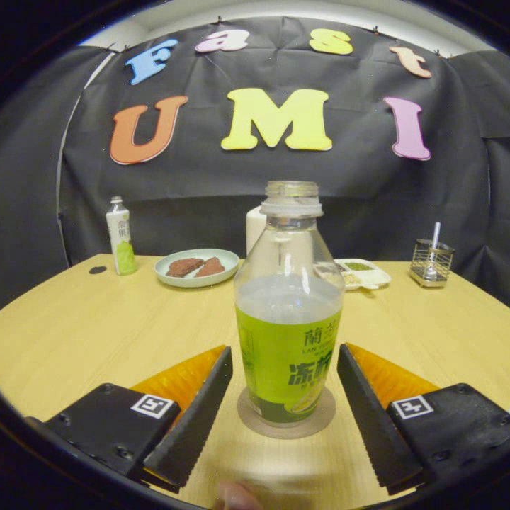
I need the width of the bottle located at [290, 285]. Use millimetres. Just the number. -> 57
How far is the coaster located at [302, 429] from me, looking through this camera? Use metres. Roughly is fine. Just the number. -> 0.15
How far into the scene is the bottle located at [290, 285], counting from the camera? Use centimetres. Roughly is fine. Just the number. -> 11
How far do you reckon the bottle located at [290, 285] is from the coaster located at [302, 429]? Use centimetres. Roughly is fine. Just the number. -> 17
